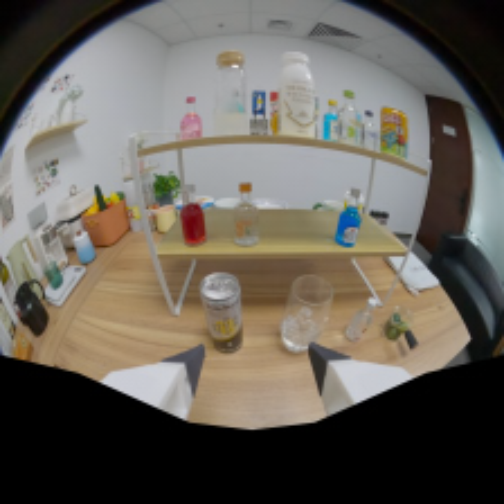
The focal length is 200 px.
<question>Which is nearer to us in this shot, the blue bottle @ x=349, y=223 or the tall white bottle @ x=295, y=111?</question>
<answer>The nearer one is the tall white bottle.</answer>
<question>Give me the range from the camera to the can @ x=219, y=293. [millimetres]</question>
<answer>The camera is 245 mm from the can @ x=219, y=293.</answer>
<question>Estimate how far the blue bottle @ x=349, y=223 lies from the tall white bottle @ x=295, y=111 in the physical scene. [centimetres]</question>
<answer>It comes to 19.3 cm.</answer>
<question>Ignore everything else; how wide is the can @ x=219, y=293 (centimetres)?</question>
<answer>Around 4.6 cm across.</answer>
